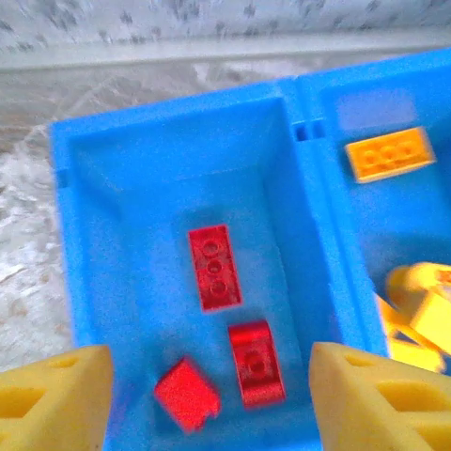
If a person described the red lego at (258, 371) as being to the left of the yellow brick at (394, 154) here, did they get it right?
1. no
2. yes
2

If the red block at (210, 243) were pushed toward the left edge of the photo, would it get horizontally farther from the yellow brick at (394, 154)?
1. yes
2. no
1

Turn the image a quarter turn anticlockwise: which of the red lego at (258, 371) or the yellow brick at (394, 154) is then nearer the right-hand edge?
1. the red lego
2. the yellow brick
1

